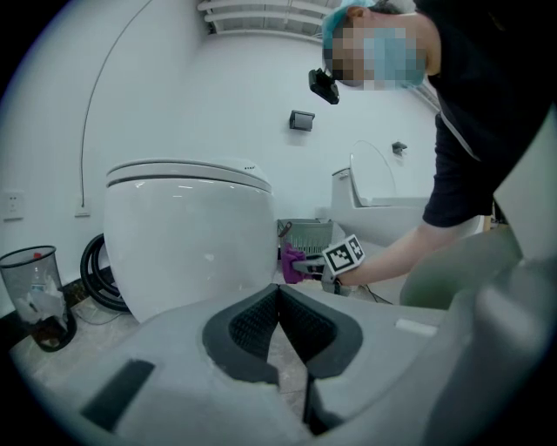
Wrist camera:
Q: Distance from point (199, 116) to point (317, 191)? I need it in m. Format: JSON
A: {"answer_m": 1.125}
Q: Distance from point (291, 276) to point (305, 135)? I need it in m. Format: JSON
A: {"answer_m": 1.003}
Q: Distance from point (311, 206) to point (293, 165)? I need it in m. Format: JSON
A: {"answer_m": 0.332}
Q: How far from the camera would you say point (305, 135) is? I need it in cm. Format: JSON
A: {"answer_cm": 91.0}
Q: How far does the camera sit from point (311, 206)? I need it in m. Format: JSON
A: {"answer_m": 0.966}
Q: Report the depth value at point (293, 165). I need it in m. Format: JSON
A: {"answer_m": 0.925}
